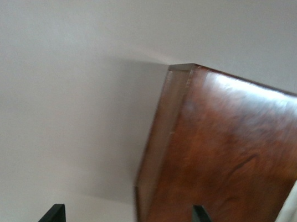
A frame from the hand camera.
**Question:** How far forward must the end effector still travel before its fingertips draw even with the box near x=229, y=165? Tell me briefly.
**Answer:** Close to 21.4 centimetres.

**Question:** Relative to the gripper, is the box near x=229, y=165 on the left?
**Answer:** no

